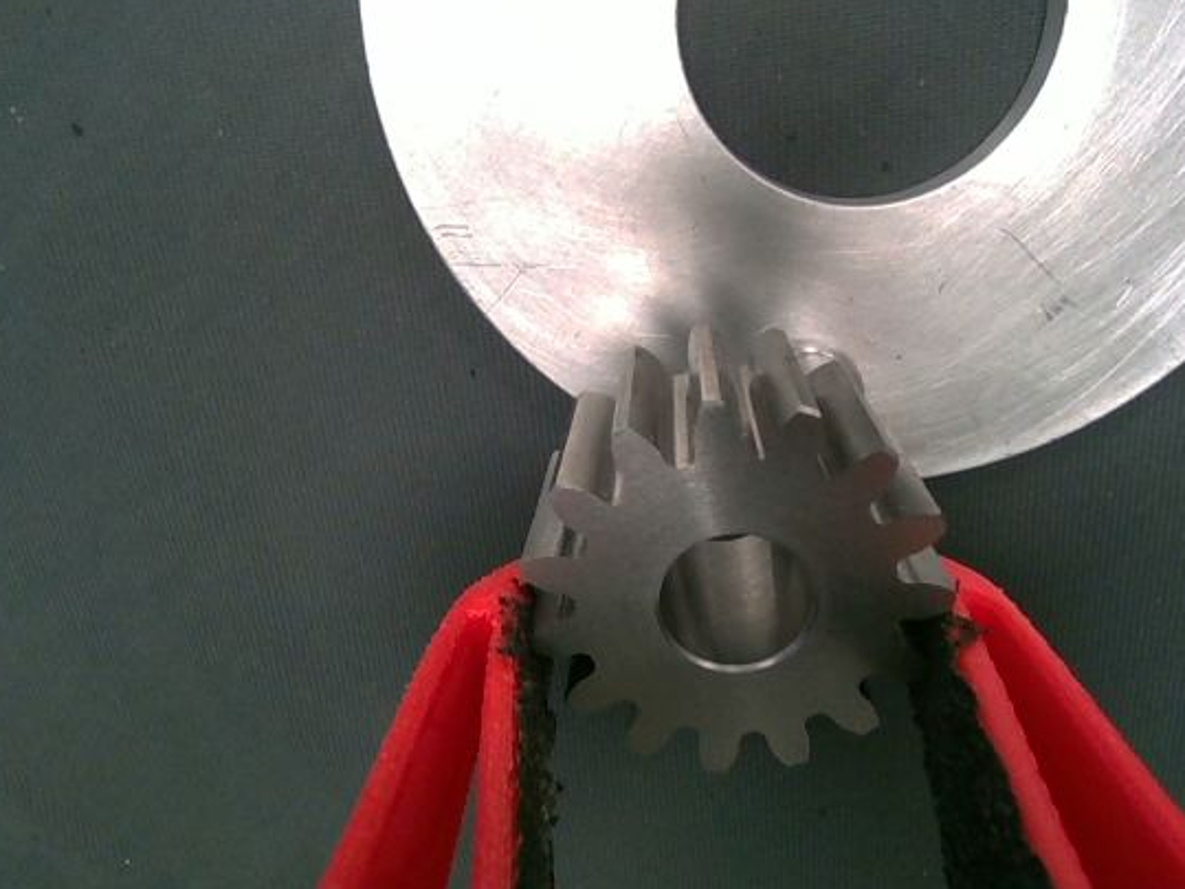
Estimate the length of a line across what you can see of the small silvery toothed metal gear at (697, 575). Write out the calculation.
Actual size ≈ 3.8 cm
Opposite edges: (570, 657), (894, 449)
Size in the image = √((894 − 570)² + (657 − 449)²) = 385 px
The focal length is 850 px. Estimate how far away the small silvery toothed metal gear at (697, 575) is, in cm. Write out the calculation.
Depth = focal length × actual size ÷ size in the image = 850 × 3.8 ÷ 385 = 8.4 cm
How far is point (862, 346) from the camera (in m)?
0.127
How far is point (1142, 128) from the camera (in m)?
0.115
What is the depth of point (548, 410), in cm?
13.8
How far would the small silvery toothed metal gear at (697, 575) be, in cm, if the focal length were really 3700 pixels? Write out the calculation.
Depth = focal length × actual size ÷ size in the image = 3700 × 3.8 ÷ 385 = 36.5 cm
